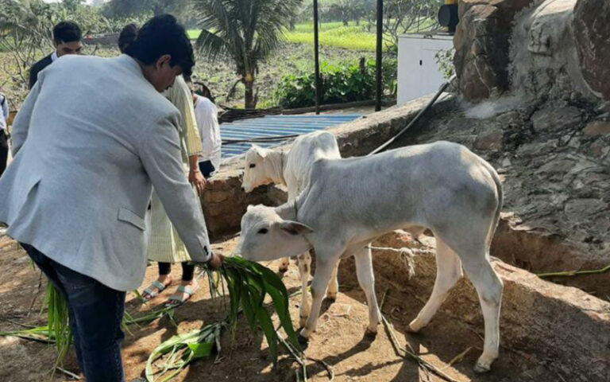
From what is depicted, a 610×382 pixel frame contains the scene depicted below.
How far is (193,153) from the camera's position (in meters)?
4.12

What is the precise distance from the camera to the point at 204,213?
6.22 metres

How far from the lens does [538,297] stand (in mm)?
3371

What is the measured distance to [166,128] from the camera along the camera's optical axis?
7.86ft

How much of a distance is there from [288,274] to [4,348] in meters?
2.24

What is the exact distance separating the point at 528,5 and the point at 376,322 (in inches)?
175

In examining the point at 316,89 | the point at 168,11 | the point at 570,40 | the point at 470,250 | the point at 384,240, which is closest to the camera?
the point at 470,250

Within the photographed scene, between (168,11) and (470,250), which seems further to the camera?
(168,11)

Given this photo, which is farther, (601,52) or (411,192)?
(601,52)

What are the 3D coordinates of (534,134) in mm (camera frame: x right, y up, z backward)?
(2323, 566, -5766)

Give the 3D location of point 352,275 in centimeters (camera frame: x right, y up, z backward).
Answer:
(41, -73, -491)

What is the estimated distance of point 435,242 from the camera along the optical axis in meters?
4.08

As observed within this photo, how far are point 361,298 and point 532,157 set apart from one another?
229cm

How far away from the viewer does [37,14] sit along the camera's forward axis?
25156 mm

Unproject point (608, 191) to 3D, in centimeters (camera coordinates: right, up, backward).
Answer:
(244, 0, -460)

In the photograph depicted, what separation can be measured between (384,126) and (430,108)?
727mm

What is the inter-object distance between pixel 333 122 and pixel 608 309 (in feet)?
21.4

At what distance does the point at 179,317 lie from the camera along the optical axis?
4.21 m

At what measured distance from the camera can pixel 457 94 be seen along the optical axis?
7.09 metres

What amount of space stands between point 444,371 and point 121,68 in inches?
99.7

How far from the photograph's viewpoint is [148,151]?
2.38 m

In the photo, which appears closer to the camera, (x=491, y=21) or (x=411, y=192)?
(x=411, y=192)

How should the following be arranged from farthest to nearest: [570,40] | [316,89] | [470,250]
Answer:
[316,89]
[570,40]
[470,250]
